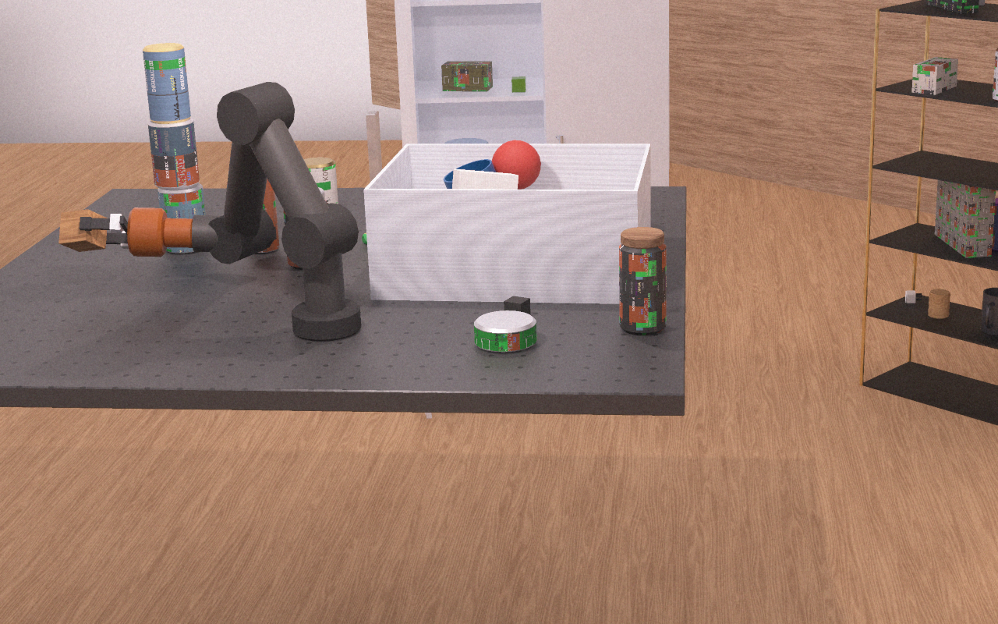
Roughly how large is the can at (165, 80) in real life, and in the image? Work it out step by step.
True span ~ 13.0 cm
Opposite edges: (162, 43), (170, 123)
Span in the image = sqrt((170 - 162)**2 + (123 - 43)**2) = 80 px
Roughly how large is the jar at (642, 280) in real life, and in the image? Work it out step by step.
True span ~ 14.7 cm
Opposite edges: (642, 227), (642, 335)
Span in the image = 335 - 227 = 108 px
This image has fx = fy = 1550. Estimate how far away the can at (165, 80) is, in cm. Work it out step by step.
Depth = focal length * true span / span in the image = 1550 * 13.0 / 80 = 251.9 cm
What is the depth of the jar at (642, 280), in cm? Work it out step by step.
Depth = focal length * true span / span in the image = 1550 * 14.7 / 108 = 211.0 cm
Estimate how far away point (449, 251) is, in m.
2.28
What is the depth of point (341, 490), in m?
3.60
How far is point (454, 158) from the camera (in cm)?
253.9
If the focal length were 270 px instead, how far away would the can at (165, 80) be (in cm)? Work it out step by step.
Depth = focal length * true span / span in the image = 270 * 13.0 / 80 = 43.9 cm
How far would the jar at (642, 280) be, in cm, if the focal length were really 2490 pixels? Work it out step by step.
Depth = focal length * true span / span in the image = 2490 * 14.7 / 108 = 338.9 cm
